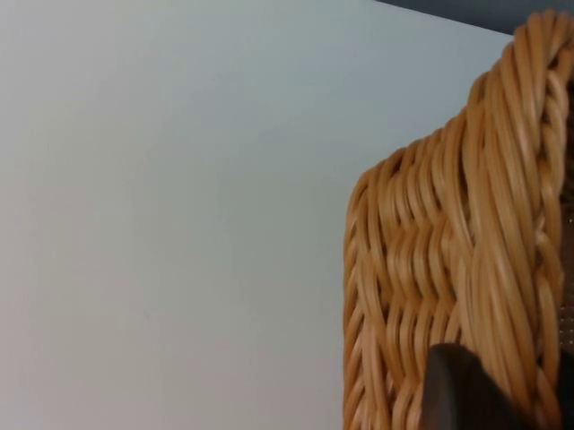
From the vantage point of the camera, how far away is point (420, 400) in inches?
4.89

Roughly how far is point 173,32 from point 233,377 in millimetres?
211

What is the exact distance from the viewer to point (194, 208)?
31.9 cm

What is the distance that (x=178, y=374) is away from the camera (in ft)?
0.956

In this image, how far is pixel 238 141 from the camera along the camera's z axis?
0.347 metres

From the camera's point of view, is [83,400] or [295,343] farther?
[295,343]

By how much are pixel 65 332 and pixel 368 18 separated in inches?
12.60

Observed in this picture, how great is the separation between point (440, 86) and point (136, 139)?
264 millimetres

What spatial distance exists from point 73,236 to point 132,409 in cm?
9.2

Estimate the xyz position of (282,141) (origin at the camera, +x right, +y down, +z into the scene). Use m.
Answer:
(-0.005, -0.056, 0.364)

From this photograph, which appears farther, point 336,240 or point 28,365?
point 336,240

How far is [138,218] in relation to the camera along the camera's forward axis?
30.1 centimetres

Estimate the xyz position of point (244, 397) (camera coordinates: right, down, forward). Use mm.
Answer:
(-26, 96, 307)

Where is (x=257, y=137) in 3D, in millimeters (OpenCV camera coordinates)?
(-21, -56, 355)

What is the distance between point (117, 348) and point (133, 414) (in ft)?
0.109

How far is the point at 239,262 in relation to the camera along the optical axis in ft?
1.062

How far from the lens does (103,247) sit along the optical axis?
287mm

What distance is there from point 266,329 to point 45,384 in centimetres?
12.0

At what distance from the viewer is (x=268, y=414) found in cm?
31.1

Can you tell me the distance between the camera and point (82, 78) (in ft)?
1.005

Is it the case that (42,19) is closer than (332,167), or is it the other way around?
(42,19)
